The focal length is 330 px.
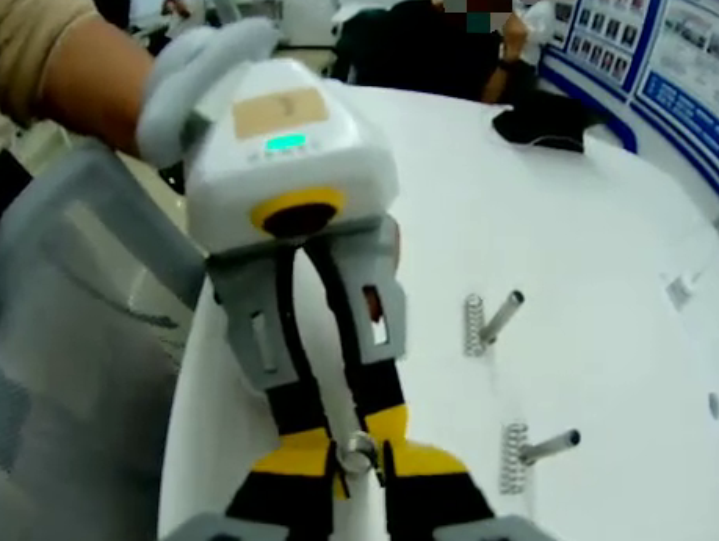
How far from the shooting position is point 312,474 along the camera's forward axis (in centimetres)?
7.4

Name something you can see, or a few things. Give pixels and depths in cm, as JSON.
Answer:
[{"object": "small steel spring", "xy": [356, 449], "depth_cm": 11.6}]

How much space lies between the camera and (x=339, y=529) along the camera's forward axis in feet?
0.51

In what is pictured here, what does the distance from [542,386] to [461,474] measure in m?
0.20

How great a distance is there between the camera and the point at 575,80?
7.823 ft

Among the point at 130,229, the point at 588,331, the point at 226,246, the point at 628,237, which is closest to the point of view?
the point at 226,246

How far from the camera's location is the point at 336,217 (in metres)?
0.11

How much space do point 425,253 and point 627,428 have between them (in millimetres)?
262

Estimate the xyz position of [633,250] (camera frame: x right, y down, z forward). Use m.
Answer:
(0.403, -0.036, 0.362)

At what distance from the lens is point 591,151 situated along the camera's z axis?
1.897 feet

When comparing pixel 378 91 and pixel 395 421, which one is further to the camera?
pixel 378 91

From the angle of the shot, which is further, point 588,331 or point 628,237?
point 628,237

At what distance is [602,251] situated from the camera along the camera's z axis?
1.137ft

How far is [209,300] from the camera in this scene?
0.838 feet

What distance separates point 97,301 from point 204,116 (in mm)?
217

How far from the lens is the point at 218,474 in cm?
16.9

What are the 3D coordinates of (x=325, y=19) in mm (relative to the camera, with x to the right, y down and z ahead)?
(-437, -3200, 3295)
